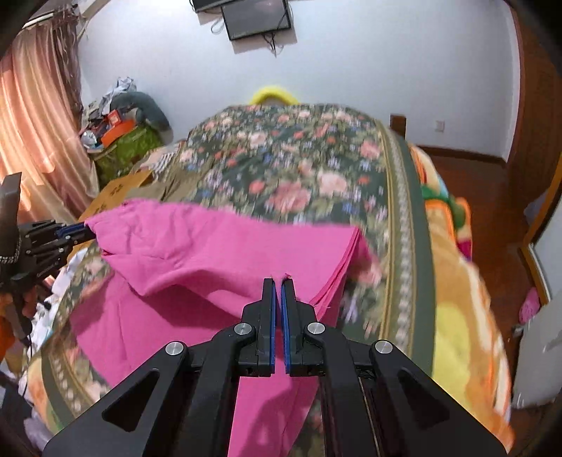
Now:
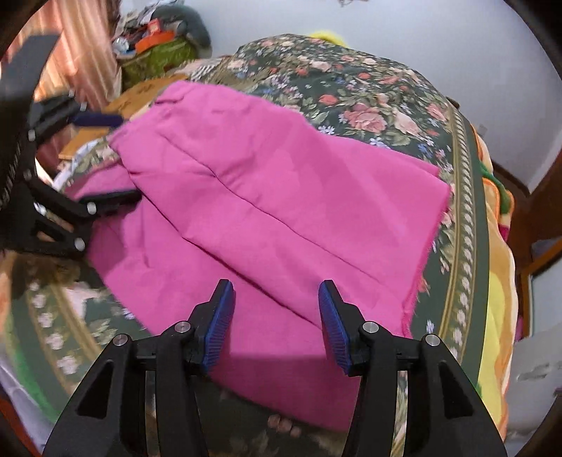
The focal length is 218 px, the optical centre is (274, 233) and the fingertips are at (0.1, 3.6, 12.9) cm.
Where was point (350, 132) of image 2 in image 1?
[276, 217]
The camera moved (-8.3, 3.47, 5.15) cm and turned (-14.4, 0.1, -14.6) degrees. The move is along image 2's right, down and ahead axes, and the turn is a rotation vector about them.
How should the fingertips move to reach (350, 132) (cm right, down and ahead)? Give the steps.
Same point in image 1: (276, 217)
Lens distortion: too large to triangulate
Estimated depth ≈ 24.9 cm
Right of the camera ≈ 9.9 cm
Down from the camera ≈ -13.0 cm
Offset = (right, down, depth) - fingertips = (9.9, -13.0, 24.9) - (0.1, 3.6, 12.9) = (9.8, -16.6, 12.0) cm
Between the fingers? no
